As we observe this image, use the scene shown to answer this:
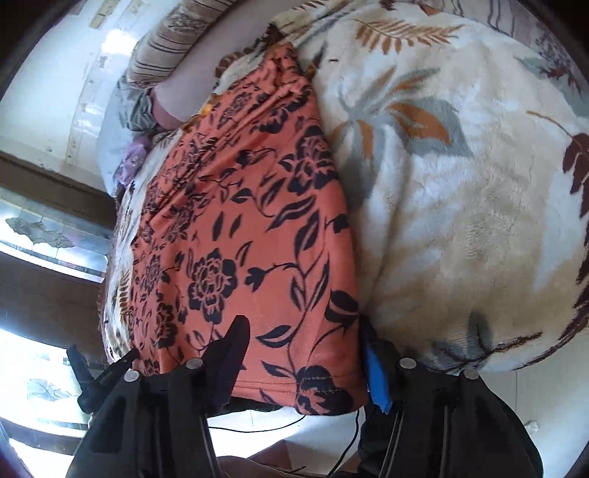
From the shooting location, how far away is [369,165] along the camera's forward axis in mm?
133

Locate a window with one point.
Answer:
[55, 235]

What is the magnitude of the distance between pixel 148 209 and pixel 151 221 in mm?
111

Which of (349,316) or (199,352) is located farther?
(199,352)

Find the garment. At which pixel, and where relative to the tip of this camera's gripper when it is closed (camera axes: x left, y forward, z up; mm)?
(239, 220), offset (55, 72, 71)

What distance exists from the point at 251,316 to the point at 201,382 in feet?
0.304

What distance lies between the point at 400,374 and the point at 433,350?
45mm

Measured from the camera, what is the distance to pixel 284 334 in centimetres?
14.5

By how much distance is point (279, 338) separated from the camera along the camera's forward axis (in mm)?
146

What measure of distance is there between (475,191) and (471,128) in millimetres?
49

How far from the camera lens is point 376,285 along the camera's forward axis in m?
0.118

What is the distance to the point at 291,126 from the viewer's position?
0.640 feet

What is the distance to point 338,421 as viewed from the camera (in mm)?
487

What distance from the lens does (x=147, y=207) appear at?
1.353 ft

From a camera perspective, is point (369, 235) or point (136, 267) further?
point (136, 267)

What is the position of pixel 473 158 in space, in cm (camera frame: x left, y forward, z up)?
(-10.1, 9.1, 5.7)

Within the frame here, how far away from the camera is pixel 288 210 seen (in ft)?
0.544

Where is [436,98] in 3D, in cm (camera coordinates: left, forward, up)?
(-10.1, 11.1, 11.7)
